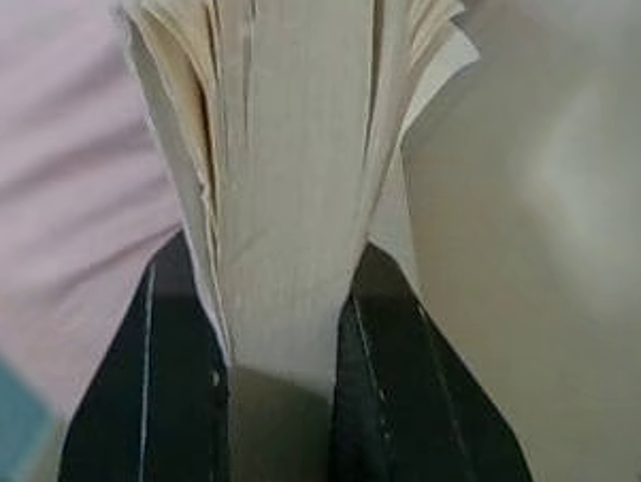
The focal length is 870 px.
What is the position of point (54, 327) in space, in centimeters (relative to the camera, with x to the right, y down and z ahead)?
(-10.2, 3.3, 32.5)

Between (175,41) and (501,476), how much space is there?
0.04 m

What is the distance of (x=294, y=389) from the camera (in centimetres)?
8.4

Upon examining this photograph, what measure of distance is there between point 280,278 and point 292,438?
0.64 inches

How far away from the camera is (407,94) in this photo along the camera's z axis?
8.2 cm

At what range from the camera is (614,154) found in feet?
0.79

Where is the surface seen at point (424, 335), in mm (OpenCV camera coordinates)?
(9, 8, 80)

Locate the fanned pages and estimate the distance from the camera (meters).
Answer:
[288, 107], 0.077 meters

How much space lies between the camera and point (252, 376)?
0.08m

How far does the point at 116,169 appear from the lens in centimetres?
30.9

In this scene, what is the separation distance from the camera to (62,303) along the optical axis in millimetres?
322

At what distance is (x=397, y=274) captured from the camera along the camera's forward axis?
0.09 metres

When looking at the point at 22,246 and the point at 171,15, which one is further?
the point at 22,246

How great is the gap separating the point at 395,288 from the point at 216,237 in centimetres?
1.9

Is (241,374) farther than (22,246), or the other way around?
(22,246)

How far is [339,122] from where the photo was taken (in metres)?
0.08
